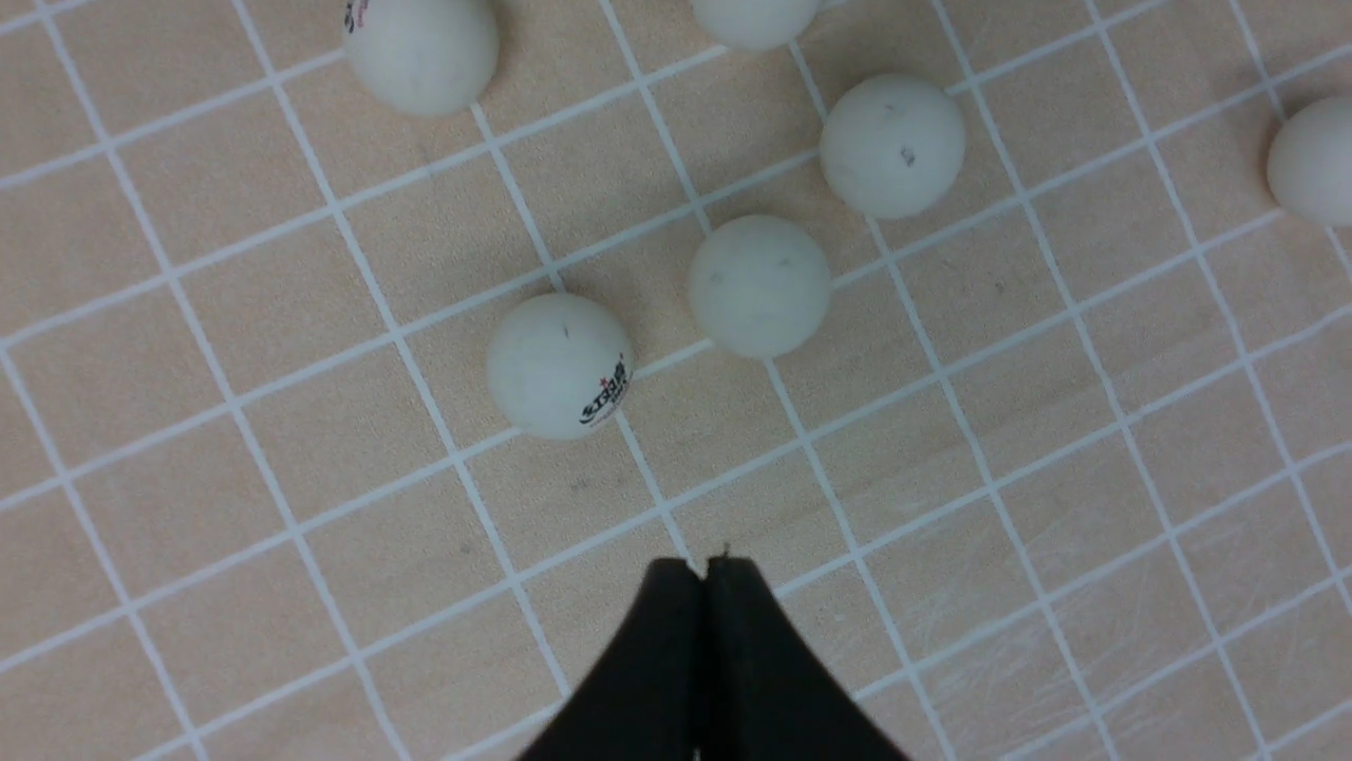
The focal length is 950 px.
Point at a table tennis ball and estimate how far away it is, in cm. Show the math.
Pixel: (894, 135)
Opposite edges: (830, 115), (956, 178)
Span in pixels = √((956 - 830)² + (178 - 115)²) = 141 px
Actual span ≈ 3.9 cm
Distance = focal length × actual span / span in pixels = 950 × 3.9 / 141 = 26.3 cm
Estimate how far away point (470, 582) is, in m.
0.274
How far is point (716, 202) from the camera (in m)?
0.287
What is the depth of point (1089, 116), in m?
0.304
